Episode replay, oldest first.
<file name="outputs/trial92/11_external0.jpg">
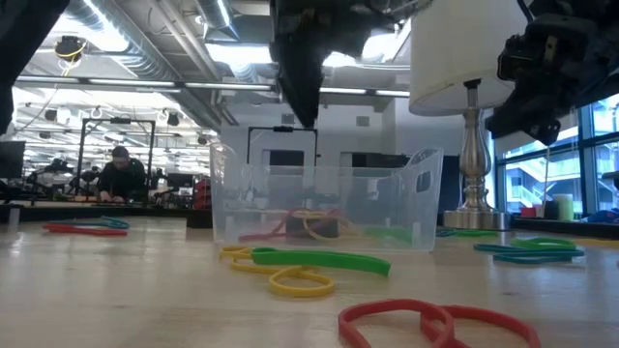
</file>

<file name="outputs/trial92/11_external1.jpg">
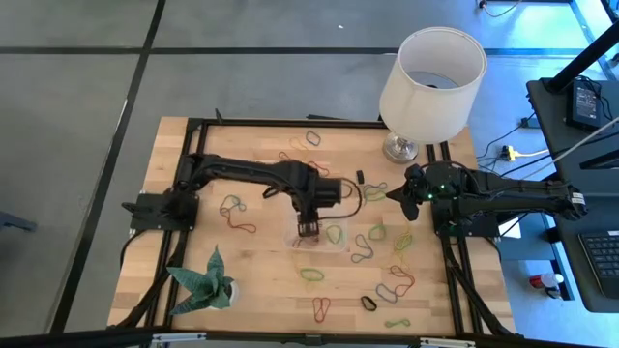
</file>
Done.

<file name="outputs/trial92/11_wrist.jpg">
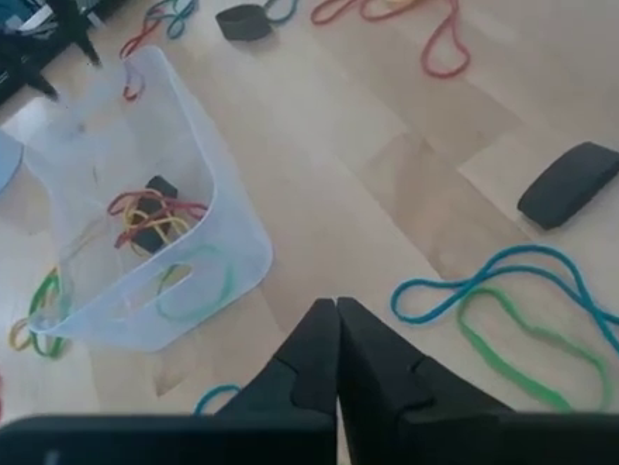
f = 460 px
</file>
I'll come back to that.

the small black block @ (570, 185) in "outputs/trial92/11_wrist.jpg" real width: 25 mm
